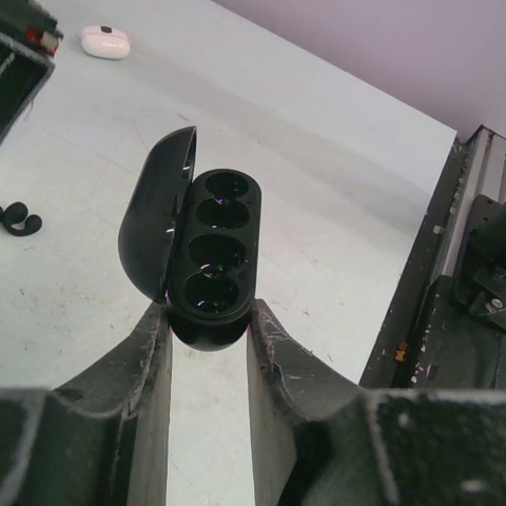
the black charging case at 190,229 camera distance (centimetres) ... 13
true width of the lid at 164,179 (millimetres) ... 14
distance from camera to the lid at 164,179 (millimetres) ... 126
